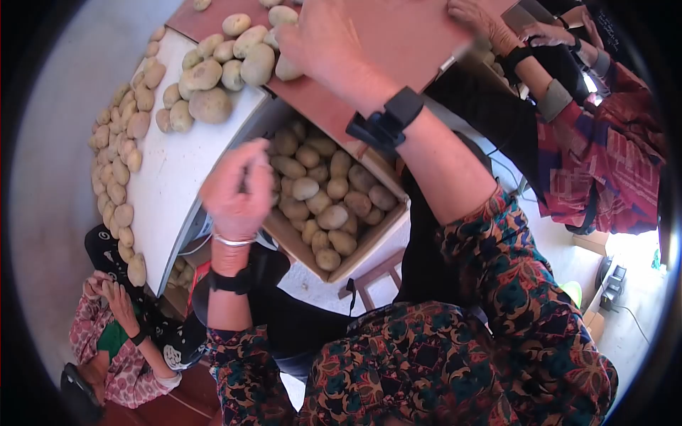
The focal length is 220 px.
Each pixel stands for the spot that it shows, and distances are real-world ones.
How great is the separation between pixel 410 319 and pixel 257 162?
0.840 ft

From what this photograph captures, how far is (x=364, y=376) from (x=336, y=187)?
1.403 feet

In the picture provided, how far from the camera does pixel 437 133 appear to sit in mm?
163

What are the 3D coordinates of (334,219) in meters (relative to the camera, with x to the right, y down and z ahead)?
(-0.016, 0.009, 0.503)

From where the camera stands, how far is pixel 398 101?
0.492 ft

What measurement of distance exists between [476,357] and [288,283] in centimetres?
72.8

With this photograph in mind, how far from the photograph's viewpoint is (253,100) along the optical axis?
0.307 meters

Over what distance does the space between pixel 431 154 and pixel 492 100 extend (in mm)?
447

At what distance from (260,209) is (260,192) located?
0.019 metres

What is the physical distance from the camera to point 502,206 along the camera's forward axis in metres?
0.169

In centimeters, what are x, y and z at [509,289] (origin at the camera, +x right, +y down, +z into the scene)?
(14.9, 6.5, 14.3)

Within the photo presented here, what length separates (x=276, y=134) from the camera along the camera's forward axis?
0.513m

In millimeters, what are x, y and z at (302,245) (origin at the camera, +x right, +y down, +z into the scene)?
(-102, 77, 559)

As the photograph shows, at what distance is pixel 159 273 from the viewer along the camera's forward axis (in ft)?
1.266

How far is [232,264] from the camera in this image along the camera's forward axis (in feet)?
0.801

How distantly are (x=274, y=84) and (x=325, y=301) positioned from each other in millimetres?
730

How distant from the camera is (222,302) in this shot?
238 mm

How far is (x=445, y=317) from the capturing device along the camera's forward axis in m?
0.224
